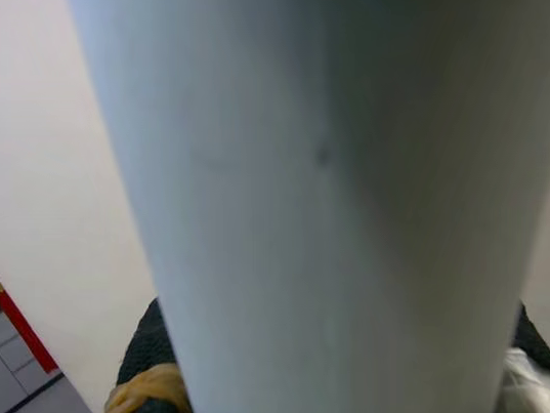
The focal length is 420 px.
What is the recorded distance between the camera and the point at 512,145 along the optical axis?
5.0 centimetres

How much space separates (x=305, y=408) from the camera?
65 millimetres

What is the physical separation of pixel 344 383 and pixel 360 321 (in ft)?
0.038

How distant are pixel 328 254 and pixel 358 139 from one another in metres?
0.015

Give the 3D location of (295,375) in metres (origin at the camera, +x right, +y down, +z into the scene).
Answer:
(0.003, 0.025, 0.062)

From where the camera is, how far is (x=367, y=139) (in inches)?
1.83

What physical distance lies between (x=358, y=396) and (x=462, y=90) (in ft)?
0.149

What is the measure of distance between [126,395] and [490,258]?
2.27 inches

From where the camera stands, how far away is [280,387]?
2.52 inches

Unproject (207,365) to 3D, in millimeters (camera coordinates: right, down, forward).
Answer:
(-11, 25, 68)

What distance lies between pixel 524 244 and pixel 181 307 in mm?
53

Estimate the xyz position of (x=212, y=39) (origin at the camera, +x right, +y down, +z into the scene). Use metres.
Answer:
(-0.007, -0.019, 0.047)

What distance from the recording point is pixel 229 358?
65 millimetres

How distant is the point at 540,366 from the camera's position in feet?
0.227

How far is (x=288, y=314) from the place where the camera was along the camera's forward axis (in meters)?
0.058

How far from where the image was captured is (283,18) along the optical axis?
44 millimetres

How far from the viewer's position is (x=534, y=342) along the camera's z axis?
0.232 ft
